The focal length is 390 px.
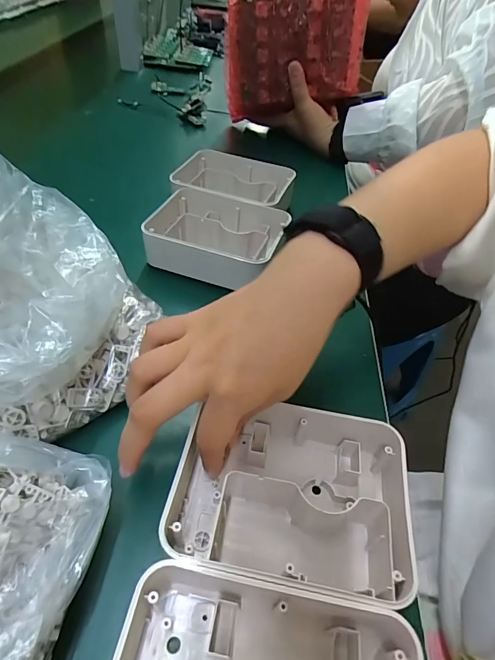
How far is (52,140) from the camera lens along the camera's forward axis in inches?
42.85

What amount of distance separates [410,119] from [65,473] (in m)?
0.532

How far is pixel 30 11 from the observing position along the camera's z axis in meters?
1.036

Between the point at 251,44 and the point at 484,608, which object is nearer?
the point at 484,608

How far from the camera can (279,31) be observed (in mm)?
492

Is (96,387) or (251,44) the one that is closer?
(96,387)

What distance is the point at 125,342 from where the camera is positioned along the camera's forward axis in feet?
0.929

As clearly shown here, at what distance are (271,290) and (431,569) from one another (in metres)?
0.232

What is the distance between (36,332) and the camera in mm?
216

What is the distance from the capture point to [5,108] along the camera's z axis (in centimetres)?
93.1

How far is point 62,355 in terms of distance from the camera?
217mm

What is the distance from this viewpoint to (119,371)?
270 millimetres

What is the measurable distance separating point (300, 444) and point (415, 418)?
0.908 metres

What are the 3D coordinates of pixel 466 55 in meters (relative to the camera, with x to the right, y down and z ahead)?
(0.252, -0.317, 0.447)

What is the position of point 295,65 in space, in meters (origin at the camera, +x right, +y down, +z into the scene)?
(0.064, -0.354, 0.519)

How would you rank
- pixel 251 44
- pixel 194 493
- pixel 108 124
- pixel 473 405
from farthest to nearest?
pixel 108 124, pixel 251 44, pixel 473 405, pixel 194 493

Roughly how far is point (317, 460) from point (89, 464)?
14.3cm

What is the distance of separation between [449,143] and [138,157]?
0.654 meters

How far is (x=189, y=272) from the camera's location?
37.3 centimetres

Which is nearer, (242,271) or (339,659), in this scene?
(339,659)

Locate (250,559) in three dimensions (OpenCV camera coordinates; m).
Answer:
(0.002, 0.136, 0.230)

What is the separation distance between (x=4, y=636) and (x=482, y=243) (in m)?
0.334

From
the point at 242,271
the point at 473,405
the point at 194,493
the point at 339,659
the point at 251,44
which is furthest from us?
the point at 251,44
